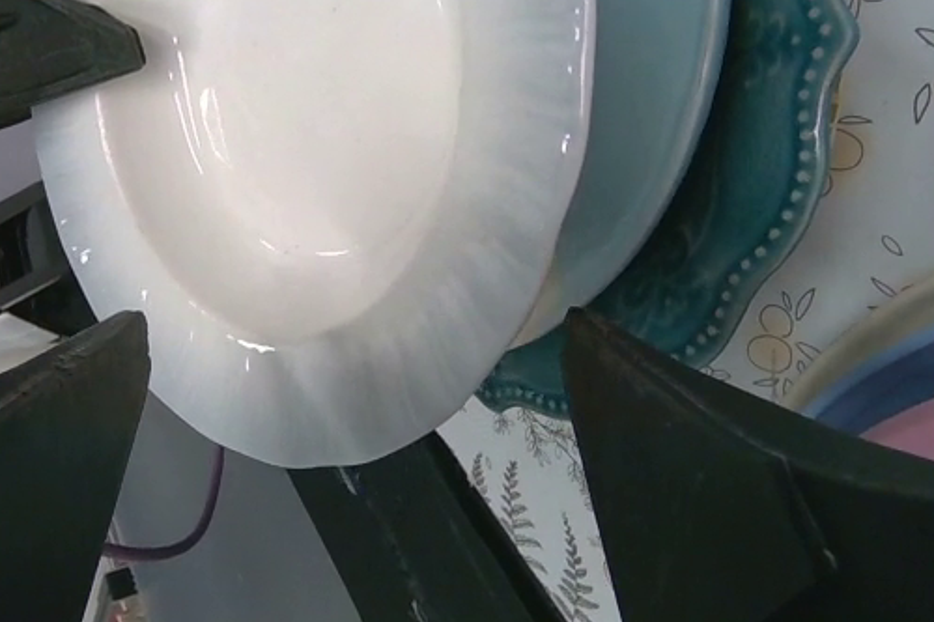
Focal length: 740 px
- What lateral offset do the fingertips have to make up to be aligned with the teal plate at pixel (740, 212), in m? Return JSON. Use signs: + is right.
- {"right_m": 0.090}
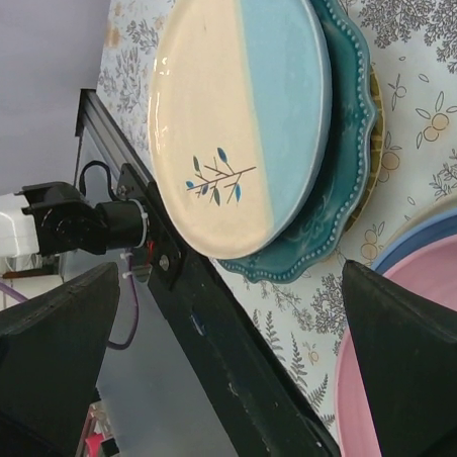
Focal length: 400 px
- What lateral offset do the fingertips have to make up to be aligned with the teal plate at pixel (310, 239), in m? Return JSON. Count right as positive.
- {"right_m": 0.048}
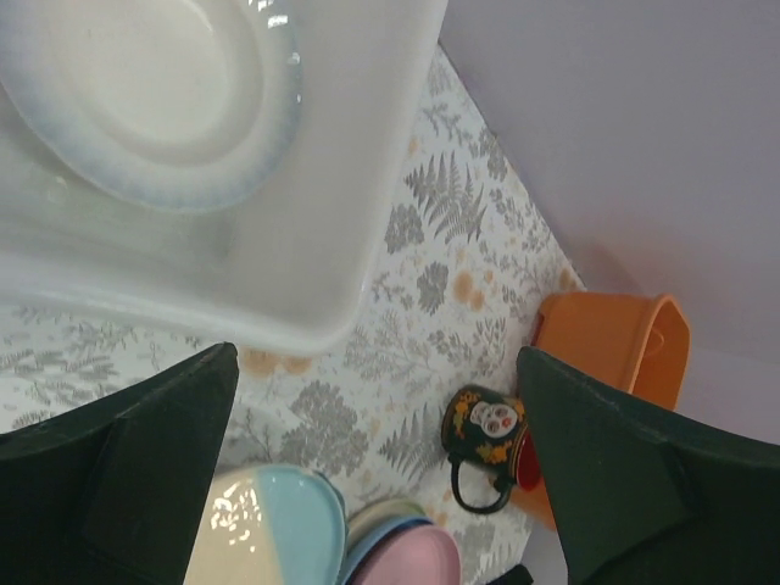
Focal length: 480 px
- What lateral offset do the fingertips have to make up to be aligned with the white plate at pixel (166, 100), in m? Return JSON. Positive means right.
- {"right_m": -0.144}
